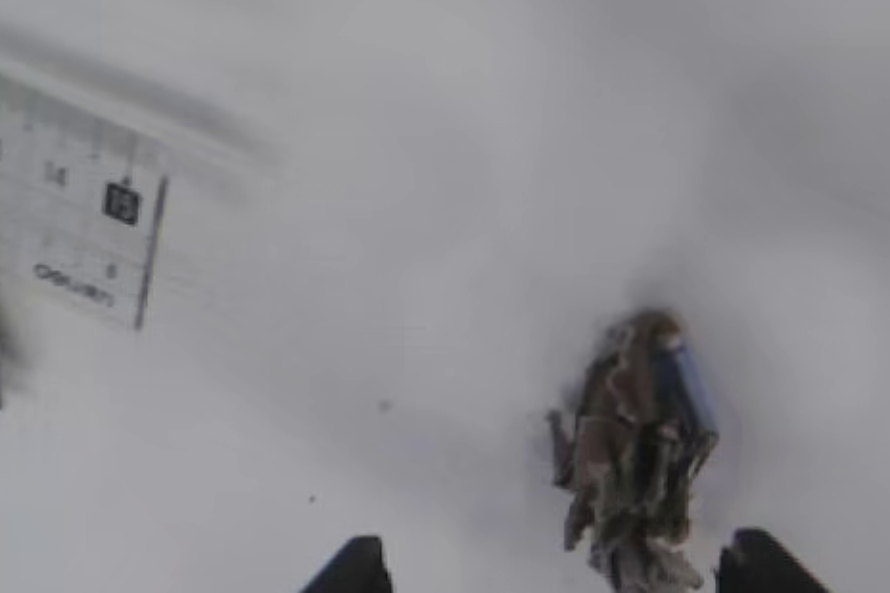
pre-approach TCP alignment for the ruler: Left 6.8cm, up 4.0cm
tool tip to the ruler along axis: 3.1cm
